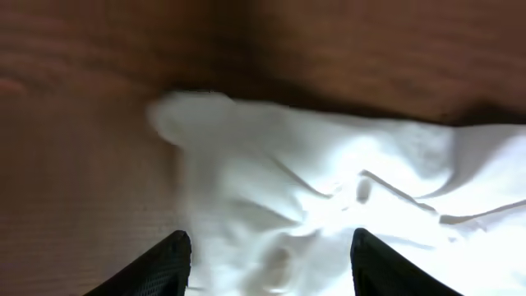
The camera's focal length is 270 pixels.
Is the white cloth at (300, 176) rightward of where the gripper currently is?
yes

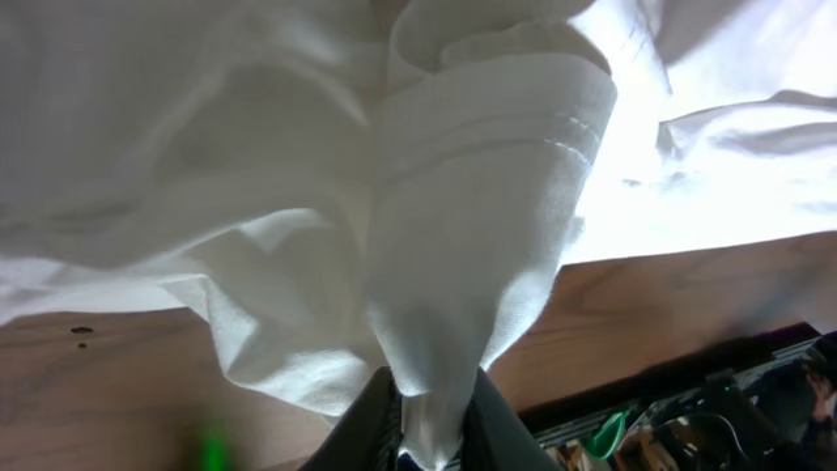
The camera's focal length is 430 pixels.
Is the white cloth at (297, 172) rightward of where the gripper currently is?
no

